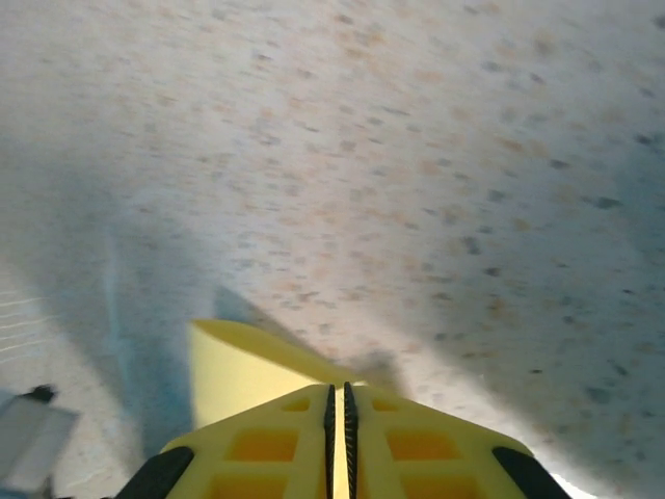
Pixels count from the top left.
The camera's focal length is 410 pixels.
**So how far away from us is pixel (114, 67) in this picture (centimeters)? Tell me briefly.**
Pixel (114, 67) sits about 19.8 cm away.

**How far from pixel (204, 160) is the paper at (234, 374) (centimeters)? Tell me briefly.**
My estimate is 8.3 cm.

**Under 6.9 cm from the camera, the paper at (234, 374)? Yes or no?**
no

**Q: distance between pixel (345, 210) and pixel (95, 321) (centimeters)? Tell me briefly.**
It's about 20.7 cm.

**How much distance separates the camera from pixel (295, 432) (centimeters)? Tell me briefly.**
Somewhere near 6.8 cm.

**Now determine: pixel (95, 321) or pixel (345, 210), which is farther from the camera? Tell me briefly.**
I'd go with pixel (95, 321).

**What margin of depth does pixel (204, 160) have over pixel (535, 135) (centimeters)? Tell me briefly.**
7.5 cm.

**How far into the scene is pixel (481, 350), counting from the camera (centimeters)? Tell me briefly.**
Its depth is about 9.8 cm.

